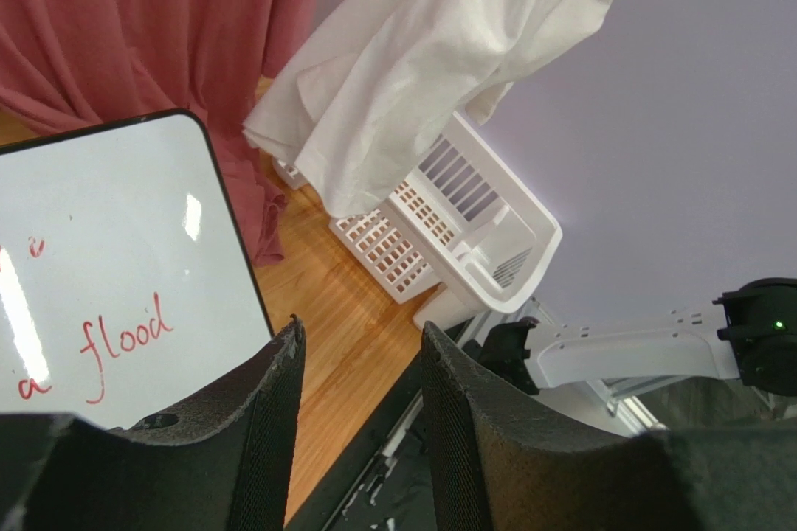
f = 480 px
By how much should the gripper move forward to bring its tips level with the whiteboard located at [74, 304]? Report lengths in centimetres.
Approx. 11.6 cm
Sideways distance, fingertips to the whiteboard located at [74, 304]? Report lengths in centimetres.
Left: 20.8 cm
